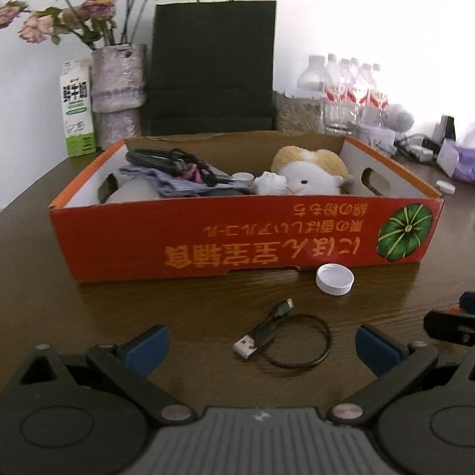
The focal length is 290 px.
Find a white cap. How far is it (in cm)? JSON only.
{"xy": [333, 277], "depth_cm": 23.2}
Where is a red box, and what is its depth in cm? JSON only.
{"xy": [177, 237], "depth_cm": 20.3}
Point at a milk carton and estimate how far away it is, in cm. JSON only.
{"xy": [74, 77], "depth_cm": 46.3}
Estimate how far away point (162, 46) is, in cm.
46.0
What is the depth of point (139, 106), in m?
0.544
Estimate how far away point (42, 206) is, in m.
0.346
